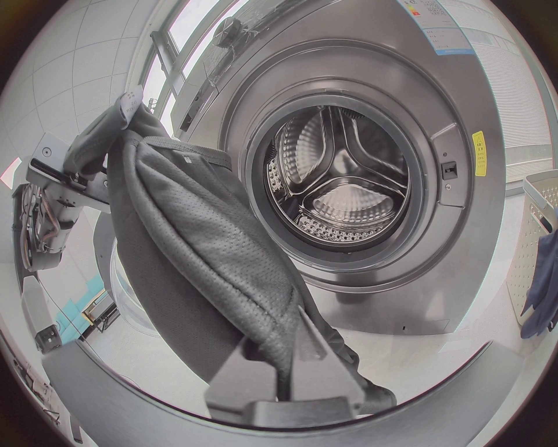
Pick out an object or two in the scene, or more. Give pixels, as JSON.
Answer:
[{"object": "garment", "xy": [204, 233]}]

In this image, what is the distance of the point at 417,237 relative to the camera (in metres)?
0.184

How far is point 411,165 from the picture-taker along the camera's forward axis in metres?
0.146

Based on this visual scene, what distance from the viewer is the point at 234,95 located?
0.207 meters

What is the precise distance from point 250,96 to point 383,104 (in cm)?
20.0

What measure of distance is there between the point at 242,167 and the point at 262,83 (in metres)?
0.160

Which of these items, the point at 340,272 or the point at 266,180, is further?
the point at 266,180

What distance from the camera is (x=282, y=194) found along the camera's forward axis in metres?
0.622

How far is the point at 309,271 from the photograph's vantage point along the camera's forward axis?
1.186 feet

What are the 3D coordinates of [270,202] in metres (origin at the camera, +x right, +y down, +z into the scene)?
(-0.023, -0.051, 0.379)

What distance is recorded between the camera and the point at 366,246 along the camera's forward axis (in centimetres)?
29.9

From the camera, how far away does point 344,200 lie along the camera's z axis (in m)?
0.518

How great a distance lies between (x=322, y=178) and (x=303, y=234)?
0.797 feet

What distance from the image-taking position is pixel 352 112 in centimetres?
15.9

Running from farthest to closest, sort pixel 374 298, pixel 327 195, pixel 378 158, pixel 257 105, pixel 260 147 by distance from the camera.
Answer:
pixel 327 195, pixel 378 158, pixel 374 298, pixel 260 147, pixel 257 105

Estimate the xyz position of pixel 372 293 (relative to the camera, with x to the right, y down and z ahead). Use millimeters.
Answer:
(201, 152, 278)

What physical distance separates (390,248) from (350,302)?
7.74 inches
